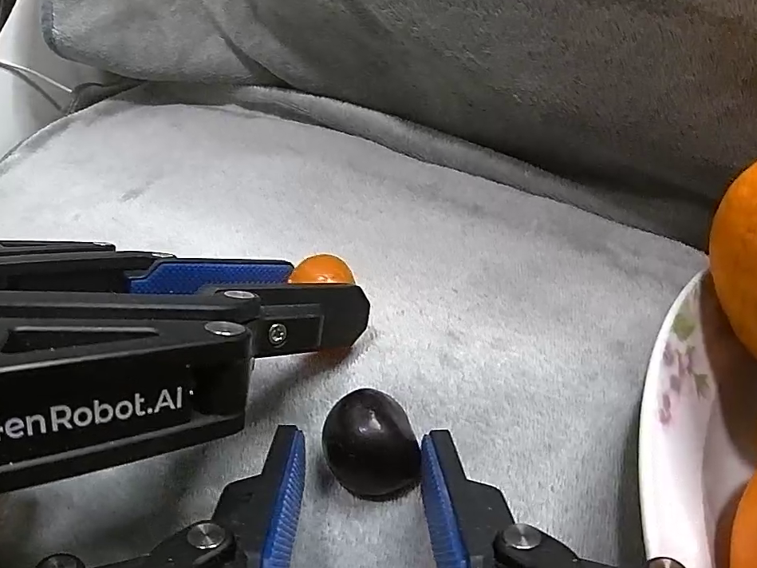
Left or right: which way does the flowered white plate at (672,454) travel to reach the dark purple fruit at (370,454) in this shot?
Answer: Left.
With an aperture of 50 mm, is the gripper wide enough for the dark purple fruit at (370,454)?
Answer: Yep.
